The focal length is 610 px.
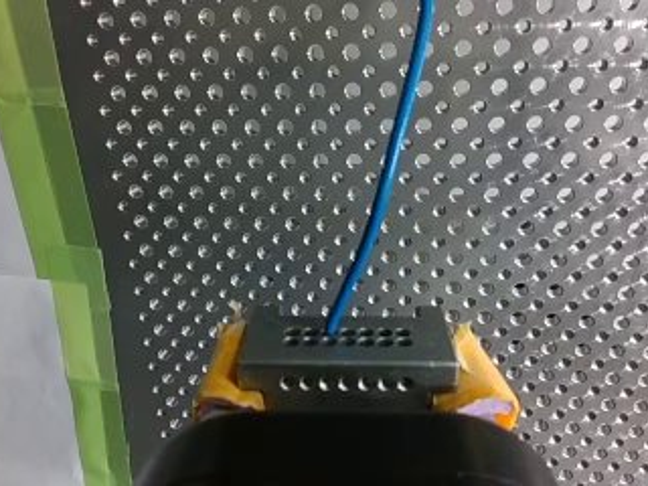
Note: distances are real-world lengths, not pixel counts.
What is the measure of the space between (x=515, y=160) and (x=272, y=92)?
0.470 ft

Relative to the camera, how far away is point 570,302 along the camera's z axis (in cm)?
36.9

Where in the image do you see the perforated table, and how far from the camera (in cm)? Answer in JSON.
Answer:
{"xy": [616, 152], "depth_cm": 33.2}

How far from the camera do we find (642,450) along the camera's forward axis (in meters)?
0.398

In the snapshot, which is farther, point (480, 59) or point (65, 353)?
point (65, 353)

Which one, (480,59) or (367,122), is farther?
(367,122)

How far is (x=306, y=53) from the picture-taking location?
0.341 m

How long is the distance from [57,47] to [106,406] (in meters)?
0.257

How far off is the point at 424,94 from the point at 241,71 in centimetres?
10.4

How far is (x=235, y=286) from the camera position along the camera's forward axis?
0.405 meters

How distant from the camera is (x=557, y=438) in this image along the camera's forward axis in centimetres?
40.6

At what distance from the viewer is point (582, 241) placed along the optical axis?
0.354 metres

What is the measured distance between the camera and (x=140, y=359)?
441mm

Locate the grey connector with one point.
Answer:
(349, 343)

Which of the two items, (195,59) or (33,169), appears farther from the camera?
(33,169)

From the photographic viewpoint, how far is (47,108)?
381mm

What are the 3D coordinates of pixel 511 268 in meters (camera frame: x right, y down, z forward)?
(0.114, 0.015, 0.367)

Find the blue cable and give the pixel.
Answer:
(383, 203)

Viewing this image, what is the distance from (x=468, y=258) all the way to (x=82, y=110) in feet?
0.825

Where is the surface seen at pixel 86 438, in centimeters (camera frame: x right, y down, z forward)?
(-18.6, 15.3, 48.0)
